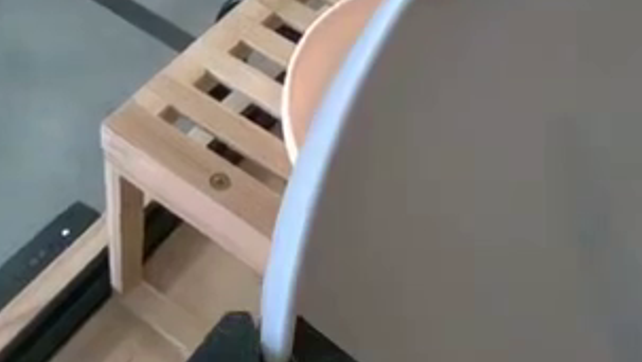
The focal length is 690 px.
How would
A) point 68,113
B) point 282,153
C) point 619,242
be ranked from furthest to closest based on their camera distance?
point 68,113 → point 282,153 → point 619,242

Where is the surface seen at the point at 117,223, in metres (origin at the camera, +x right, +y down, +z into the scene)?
(-0.104, 0.022, 0.341)

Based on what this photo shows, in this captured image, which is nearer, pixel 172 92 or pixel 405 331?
pixel 405 331

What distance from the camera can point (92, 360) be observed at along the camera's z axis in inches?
15.21

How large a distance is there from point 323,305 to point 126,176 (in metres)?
0.204

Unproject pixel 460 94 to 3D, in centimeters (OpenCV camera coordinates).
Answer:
(2.4, -1.5, 12.6)

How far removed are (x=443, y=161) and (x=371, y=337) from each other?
1.32 inches

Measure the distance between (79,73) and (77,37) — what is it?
123mm

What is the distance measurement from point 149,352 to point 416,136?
1.052 feet

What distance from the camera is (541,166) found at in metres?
0.140

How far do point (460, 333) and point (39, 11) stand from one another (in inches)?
70.83

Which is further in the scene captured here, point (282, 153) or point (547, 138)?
point (282, 153)

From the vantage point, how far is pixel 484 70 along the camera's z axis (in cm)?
12.8

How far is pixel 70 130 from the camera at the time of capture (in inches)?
58.95

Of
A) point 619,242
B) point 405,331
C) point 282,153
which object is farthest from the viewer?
point 282,153

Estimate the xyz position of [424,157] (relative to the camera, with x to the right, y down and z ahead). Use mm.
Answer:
(17, -4, 124)

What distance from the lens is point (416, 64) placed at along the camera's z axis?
119mm

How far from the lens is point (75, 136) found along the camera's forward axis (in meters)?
1.492

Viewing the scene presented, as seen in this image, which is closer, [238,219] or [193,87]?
[238,219]

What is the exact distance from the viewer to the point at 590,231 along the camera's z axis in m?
0.150

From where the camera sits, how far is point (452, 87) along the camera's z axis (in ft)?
0.408

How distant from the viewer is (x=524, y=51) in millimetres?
132
